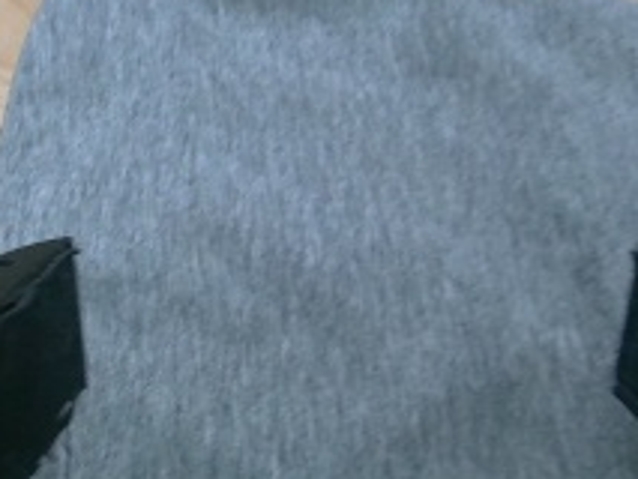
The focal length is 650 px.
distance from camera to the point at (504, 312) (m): 0.128
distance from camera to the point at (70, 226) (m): 0.134
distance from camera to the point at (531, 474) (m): 0.115
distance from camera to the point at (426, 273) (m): 0.133
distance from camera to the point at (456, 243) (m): 0.135
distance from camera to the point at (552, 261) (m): 0.133
